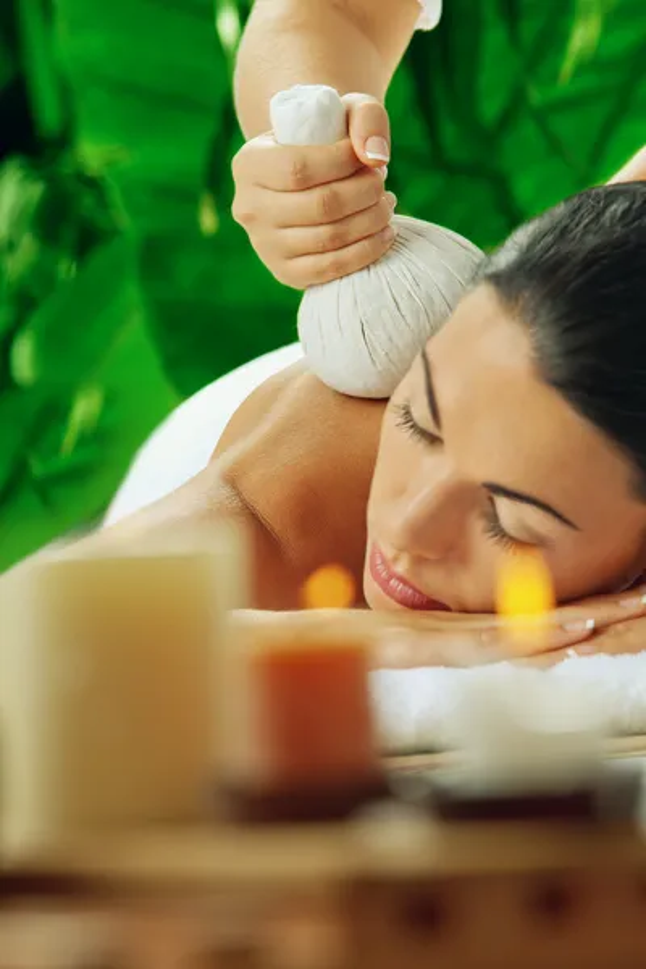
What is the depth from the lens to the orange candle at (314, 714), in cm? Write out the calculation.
Edge pixels: (316, 641), (316, 787)
Physical size parallel to the image plane ≈ 5.3 cm
Apparent size = 787 − 641 = 146 px
Focal length ≈ 3400 px
Distance = focal length × physical size / apparent size = 3400 × 5.3 / 146 = 123.4 cm
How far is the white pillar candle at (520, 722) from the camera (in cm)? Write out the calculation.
Edge pixels: (450, 729), (609, 729)
Physical size parallel to the image plane ≈ 5.6 cm
Apparent size = 609 − 450 = 159 px
Distance = focal length × physical size / apparent size = 3400 × 5.6 / 159 = 119.7 cm
